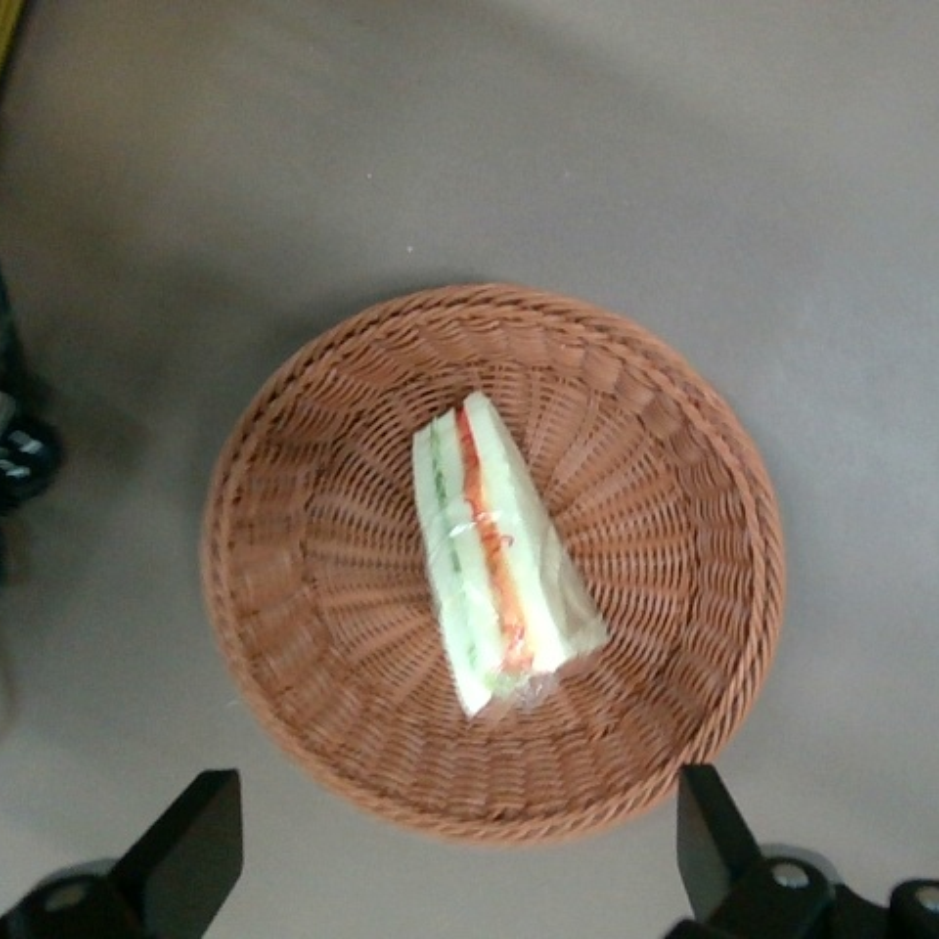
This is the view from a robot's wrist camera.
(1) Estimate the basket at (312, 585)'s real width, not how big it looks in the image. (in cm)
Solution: 28.8 centimetres
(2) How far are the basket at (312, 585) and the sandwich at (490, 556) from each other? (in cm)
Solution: 14.9 centimetres
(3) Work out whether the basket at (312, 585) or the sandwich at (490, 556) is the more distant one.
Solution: the basket
